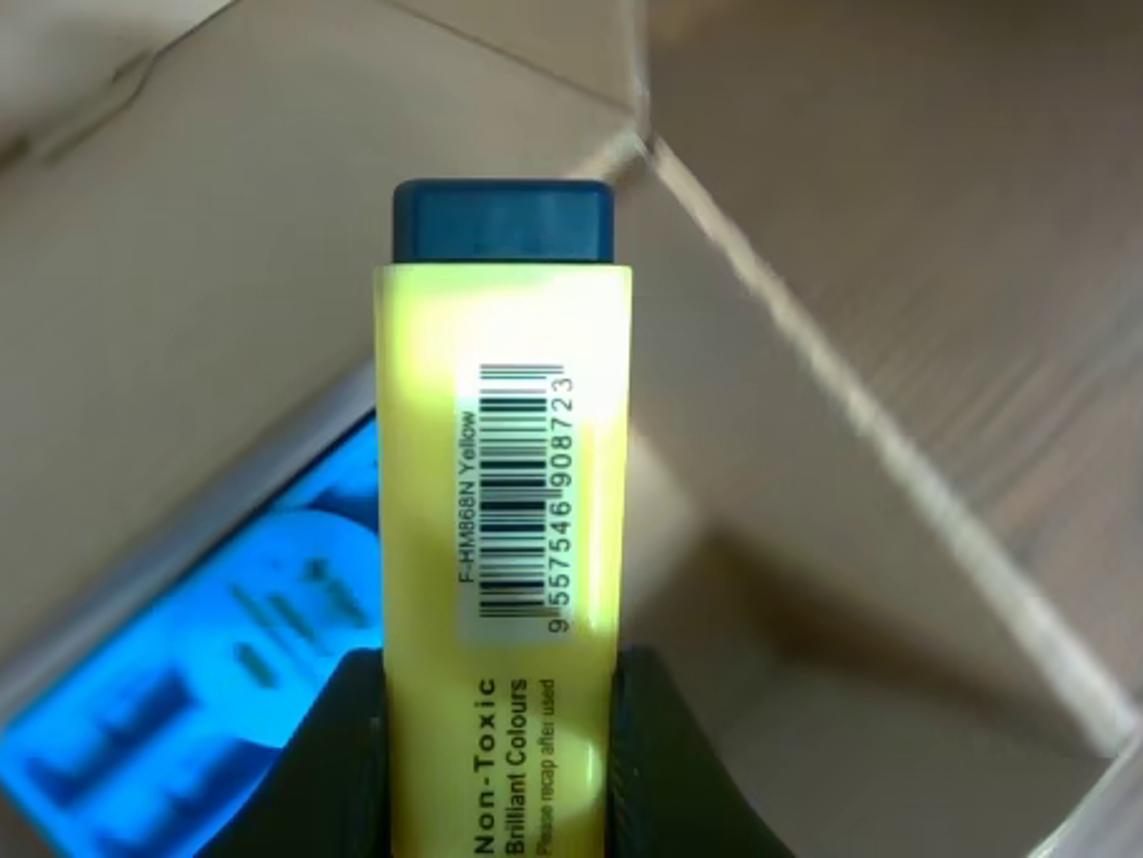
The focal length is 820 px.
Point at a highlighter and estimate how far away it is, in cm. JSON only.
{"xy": [505, 284], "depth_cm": 7.8}
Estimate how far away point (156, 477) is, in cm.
12.1
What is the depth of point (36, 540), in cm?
12.2
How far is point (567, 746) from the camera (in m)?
0.082
